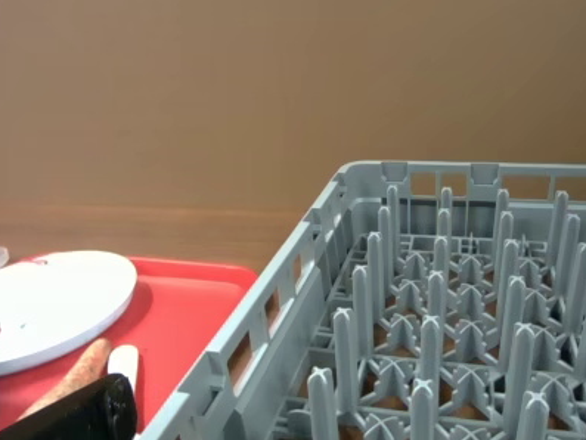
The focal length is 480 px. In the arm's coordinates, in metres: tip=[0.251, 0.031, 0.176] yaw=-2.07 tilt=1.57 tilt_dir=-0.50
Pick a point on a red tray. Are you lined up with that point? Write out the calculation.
Red tray: at (188, 293)
Spot straight below the gripper: below the picture
Error right in the picture: about -0.186 m
Error up in the picture: about 0.334 m
Picture right, in the arm's axes = (cos(yaw), sin(yaw)) = (cos(-2.07), sin(-2.07)) = (-0.479, -0.878)
Picture up, in the arm's axes = (-sin(yaw), cos(yaw)) = (0.878, -0.479)
Move = error right * picture right + error up * picture up = -0.186 * (-0.479, -0.878) + 0.334 * (0.878, -0.479) = (0.382, 0.003) m
Goal = tip + move = (0.251, 0.031) + (0.382, 0.003) = (0.633, 0.034) m
Distance to move = sqrt(0.382^2 + 0.003^2) = 0.382 m
Lined up (within 0.02 m)? 0.382 >= 0.02, so no
